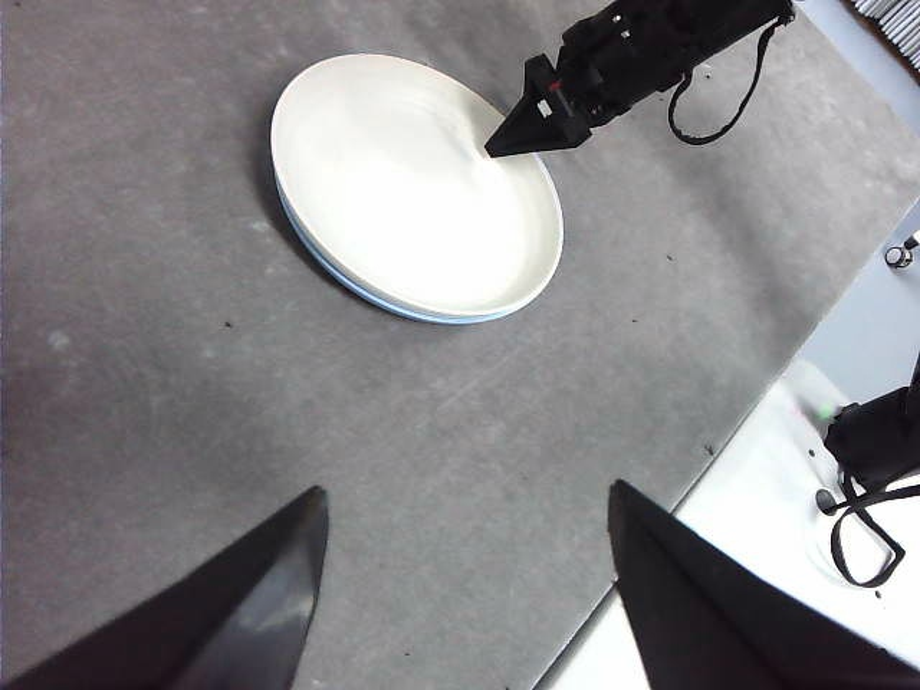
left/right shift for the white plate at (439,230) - left: 0.02 m
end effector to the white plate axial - 0.34 m
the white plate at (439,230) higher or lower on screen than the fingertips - higher
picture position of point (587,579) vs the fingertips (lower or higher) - lower
